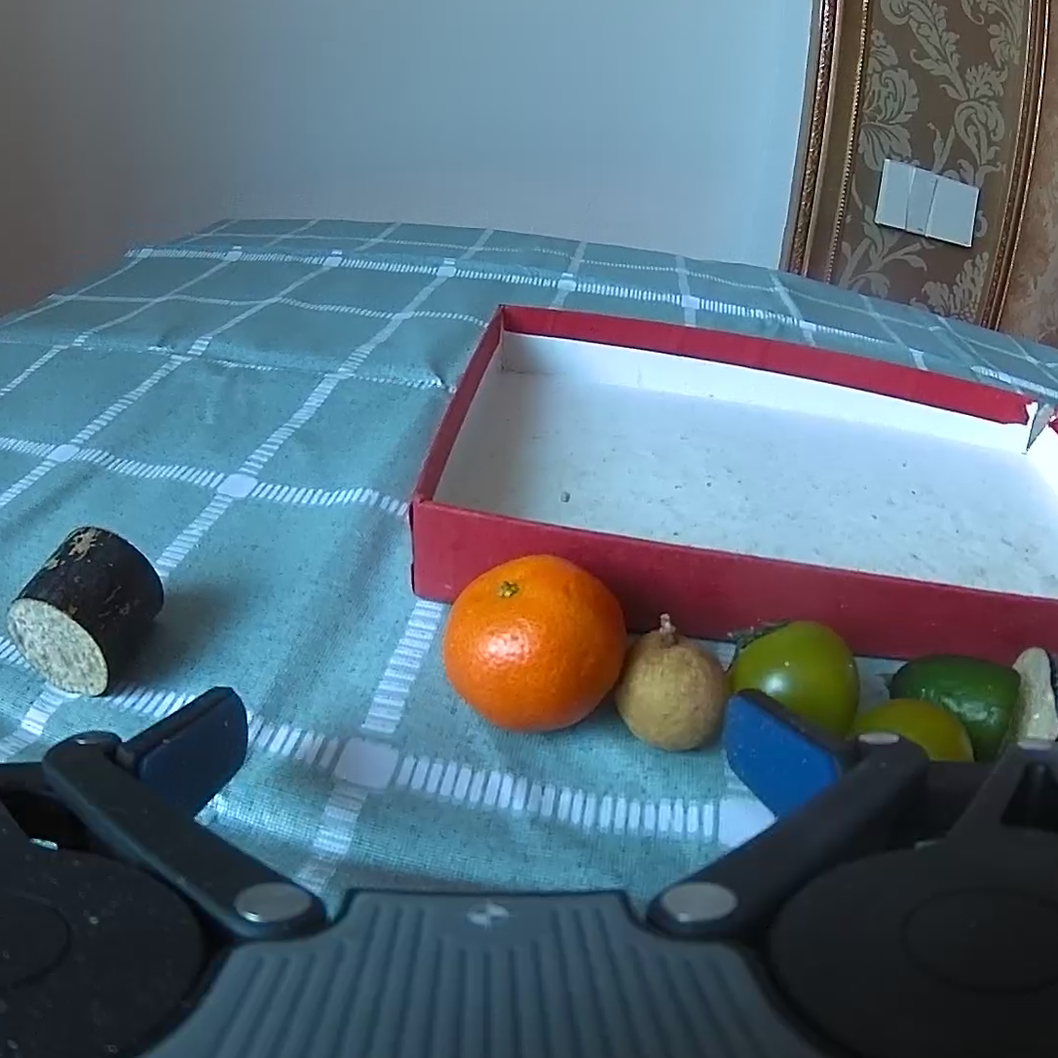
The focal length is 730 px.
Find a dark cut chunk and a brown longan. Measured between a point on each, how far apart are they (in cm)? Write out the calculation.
Dark cut chunk: at (88, 611), depth ≈ 15.5 cm
Brown longan: at (669, 693), depth ≈ 15.5 cm
Gap in the image plane ≈ 13.8 cm
Depth gap = 15.5 - 15.5 = 0.0 cm
Total distance = √(gap in the image plane² + depth gap²) = √(13.8² + 0.0²) = 13.8 cm
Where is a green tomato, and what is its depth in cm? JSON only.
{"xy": [797, 670], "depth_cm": 15.4}
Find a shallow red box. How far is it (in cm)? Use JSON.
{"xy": [802, 584], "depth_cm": 17.7}
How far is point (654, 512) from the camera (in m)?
0.249
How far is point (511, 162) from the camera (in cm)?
77.6
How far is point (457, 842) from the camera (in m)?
0.142
